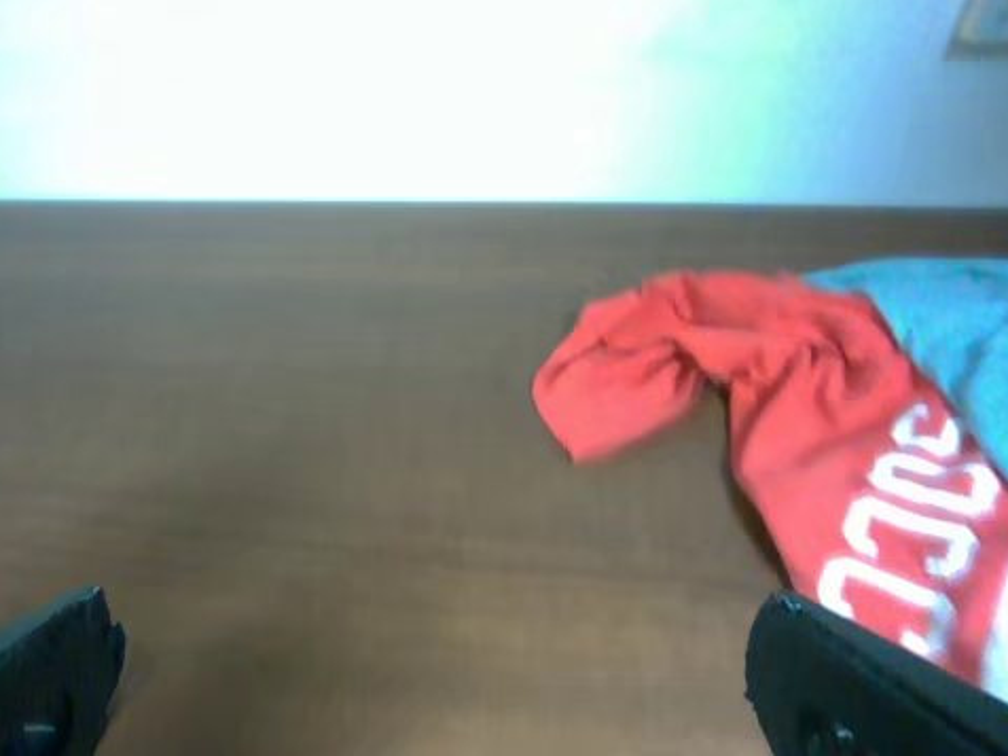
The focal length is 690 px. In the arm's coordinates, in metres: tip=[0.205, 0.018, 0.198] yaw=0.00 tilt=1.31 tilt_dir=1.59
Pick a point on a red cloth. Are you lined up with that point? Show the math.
Red cloth: at (926, 553)
Where the gripper would land if lowered straight down: below the picture
Offset right in the picture ≈ 0.210 m
Offset up in the picture ≈ 0.134 m
Picture right, in the arm's axes = (cos(yaw), sin(yaw)) = (cos(0.00), sin(0.00)) = (1.000, 0.000)
Picture up, in the arm's axes = (-sin(yaw), cos(yaw)) = (0.000, 1.000)
Move = offset right · picture right + offset up · picture up = 0.210 · (1.000, 0.000) + 0.134 · (0.000, 1.000) = (0.210, 0.134) m
Target = tip + move = (0.205, 0.018) + (0.210, 0.134) = (0.415, 0.152) m
Distance to move = √(0.210² + 0.134²) = 0.249 m
Lined up (within 0.02 m)? 0.249 ≥ 0.02, so no
